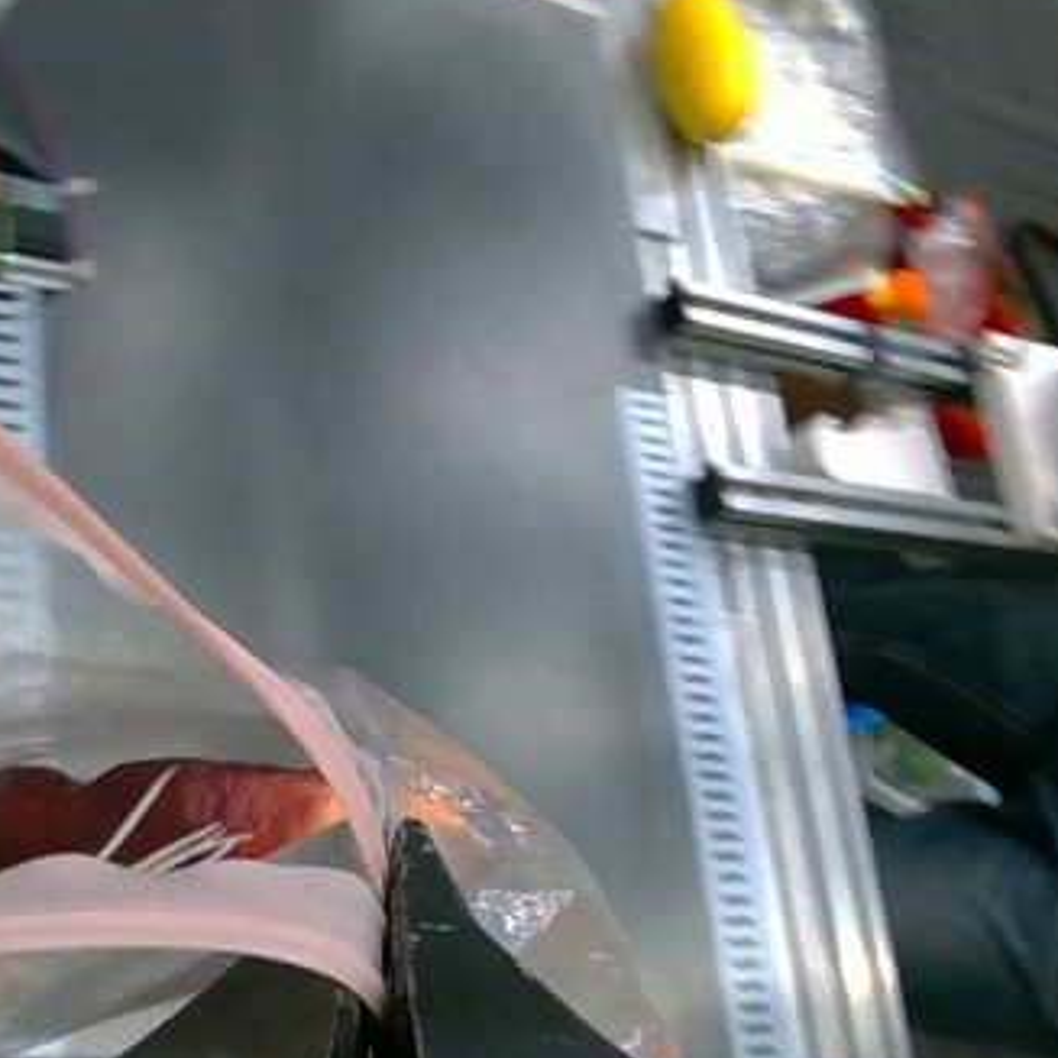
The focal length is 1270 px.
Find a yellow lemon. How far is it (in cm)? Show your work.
Position in the image: (700, 37)
Endpoints: (655, 59), (755, 59)
Size in pixels = 755 - 655 = 100 px
Actual size ≈ 6.4 cm
Depth = focal length * actual size / size in pixels = 1270 * 6.4 / 100 = 81.3 cm
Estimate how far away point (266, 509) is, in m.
0.60
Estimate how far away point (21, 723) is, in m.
0.52
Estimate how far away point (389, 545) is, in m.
0.63
